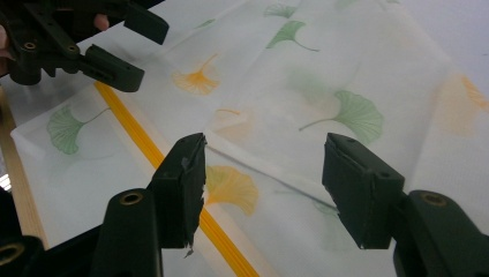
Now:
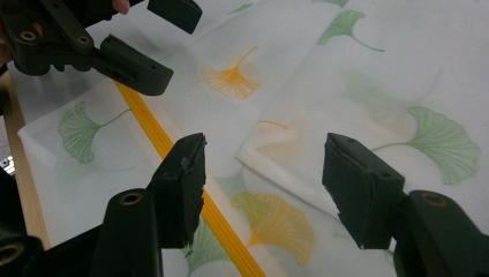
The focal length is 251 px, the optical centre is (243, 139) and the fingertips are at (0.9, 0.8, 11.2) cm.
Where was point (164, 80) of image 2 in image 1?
[137, 78]
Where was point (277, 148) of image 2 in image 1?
[230, 130]
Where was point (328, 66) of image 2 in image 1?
[274, 65]
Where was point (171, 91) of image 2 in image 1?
[145, 92]
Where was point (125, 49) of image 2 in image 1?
[105, 54]
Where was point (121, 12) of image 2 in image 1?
[102, 29]
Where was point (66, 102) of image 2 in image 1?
[53, 106]
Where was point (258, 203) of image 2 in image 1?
[215, 173]
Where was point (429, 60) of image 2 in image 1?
[353, 56]
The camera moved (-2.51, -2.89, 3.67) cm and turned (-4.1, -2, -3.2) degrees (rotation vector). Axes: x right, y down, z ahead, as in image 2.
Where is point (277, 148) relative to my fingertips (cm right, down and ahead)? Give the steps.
Match in image 1: (230, 130)
Lens distortion: small
Corrected for the turn = (230, 130) rotated by (4.1, 2, 3.2) degrees = (240, 111)
Disparity in x = 240 − 277 = -37 px
Pixels from centre = 240 − 243 = -3 px
Depth = (focal length × move right − pixels from centre × move ahead) / disparity = (251 × (-2.51) − (-3) × 3.67) / (-37) = (-630.01 − (-11.01)) / (-37) = -619 / (-37) = 16.7 cm
Right of the camera = (x − centre x) × depth / focal length = (277 − 243) × 16.7 / 251 = 2.3 cm
Down from the camera = (y − centre y) × depth / focal length = (148 − 139) × 16.7 / 251 = 0.6 cm
From the fingertips = (right, down, depth) − fingertips = (2.3, 0.6, 16.7) − (0.9, 0.8, 11.2) = (1.4, -0.2, 5.5) cm
Between the fingers? no
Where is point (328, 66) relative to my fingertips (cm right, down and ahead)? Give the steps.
Match in image 1: (274, 65)
Lens distortion: small
Corrected for the turn = (274, 65) rotated by (4.1, 2, 3.2) degrees = (289, 47)
Disparity in x = 289 − 328 = -39 px
Pixels from centre = 289 − 243 = 46 px
Depth = (focal length × move right − pixels from centre × move ahead) / disparity = (251 × (-2.51) − 46 × 3.67) / (-39) = (-630.01 − 168.82) / (-39) = -798.83 / (-39) = 20.5 cm
Right of the camera = (x − centre x) × depth / focal length = (328 − 243) × 20.5 / 251 = 6.9 cm
Down from the camera = (y − centre y) × depth / focal length = (66 − 139) × 20.5 / 251 = -6.0 cm
From the fingertips = (right, down, depth) − fingertips = (6.9, -6.0, 20.5) − (0.9, 0.8, 11.2) = (6.0, -6.8, 9.3) cm
Between the fingers? no
